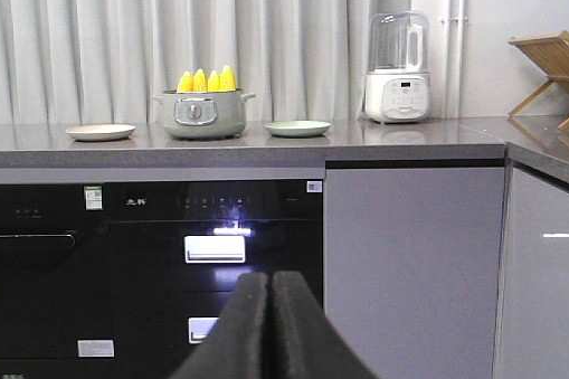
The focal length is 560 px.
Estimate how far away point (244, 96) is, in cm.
159.8
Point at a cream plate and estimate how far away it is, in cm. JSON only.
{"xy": [302, 128], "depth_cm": 156.3}
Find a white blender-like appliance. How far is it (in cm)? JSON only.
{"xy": [397, 75], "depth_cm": 178.7}
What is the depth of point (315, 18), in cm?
196.7
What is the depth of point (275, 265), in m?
1.50
